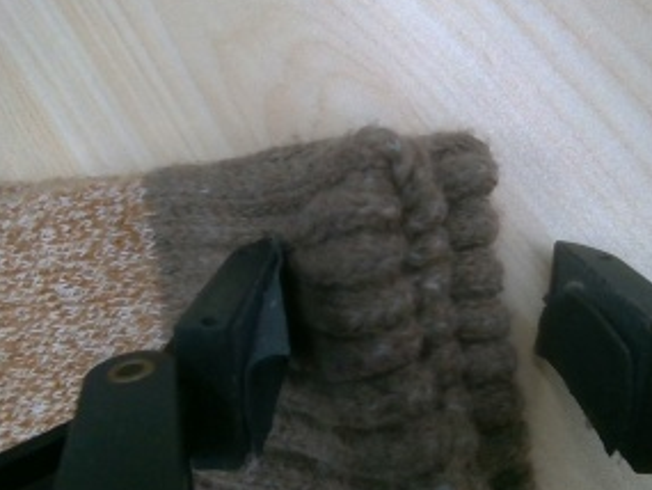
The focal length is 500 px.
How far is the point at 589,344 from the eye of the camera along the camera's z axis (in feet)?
0.249

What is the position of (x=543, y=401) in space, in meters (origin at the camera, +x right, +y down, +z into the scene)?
(0.049, 0.035, 0.108)

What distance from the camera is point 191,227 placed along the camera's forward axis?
0.101 metres

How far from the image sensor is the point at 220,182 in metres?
0.099

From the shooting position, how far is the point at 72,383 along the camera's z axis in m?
0.105

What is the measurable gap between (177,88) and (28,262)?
60 millimetres

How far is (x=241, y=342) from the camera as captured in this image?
0.219ft

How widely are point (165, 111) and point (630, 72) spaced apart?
117 millimetres

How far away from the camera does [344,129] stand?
0.410 feet

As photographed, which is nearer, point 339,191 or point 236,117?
point 339,191

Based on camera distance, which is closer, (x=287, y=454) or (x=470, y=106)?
(x=287, y=454)

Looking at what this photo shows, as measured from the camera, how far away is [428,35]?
0.395ft

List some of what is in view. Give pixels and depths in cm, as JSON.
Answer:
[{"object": "dark ribbed cuff", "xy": [403, 301], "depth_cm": 8.4}]

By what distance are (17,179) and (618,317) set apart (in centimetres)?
15.8

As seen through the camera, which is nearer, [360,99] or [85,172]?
[360,99]

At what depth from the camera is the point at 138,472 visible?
5.0 cm

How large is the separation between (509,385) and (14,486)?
2.96 inches

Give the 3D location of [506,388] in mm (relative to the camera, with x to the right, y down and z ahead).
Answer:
(33, 26, 89)
